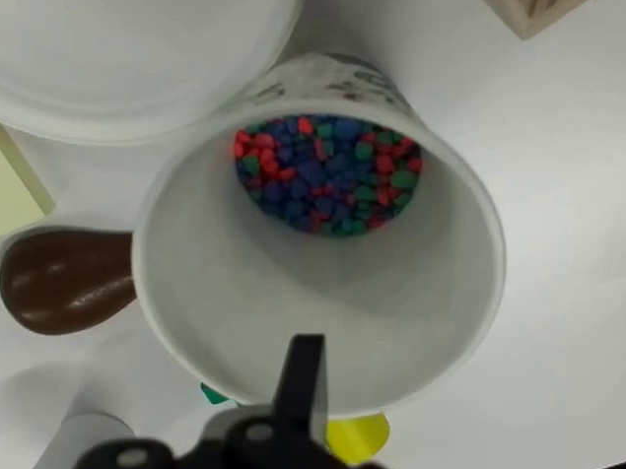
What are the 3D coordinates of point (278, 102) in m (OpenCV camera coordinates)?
(-0.007, -0.027, 0.152)

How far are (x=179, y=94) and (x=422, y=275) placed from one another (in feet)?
0.346

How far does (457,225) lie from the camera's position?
0.648ft

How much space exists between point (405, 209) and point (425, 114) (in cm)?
4.0

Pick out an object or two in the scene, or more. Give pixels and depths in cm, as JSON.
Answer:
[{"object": "cup", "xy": [356, 297], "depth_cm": 22.3}]

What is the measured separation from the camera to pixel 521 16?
7.44 inches

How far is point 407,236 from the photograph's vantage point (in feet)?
0.776

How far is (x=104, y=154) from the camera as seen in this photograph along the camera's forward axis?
276 millimetres

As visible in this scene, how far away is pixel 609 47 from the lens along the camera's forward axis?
251 mm

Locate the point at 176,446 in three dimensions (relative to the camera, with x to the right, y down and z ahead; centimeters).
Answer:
(-6.4, 10.1, 34.7)

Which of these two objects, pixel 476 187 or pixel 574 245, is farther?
pixel 574 245

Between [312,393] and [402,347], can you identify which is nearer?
[312,393]

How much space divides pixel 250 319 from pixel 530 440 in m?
0.201

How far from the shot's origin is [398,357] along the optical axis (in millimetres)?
195

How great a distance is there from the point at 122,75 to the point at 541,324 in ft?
0.645

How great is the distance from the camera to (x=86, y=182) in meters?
0.282

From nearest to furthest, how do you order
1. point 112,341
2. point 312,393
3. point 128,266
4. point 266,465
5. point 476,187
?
point 266,465 < point 312,393 < point 476,187 < point 128,266 < point 112,341

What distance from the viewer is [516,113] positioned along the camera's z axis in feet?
0.866
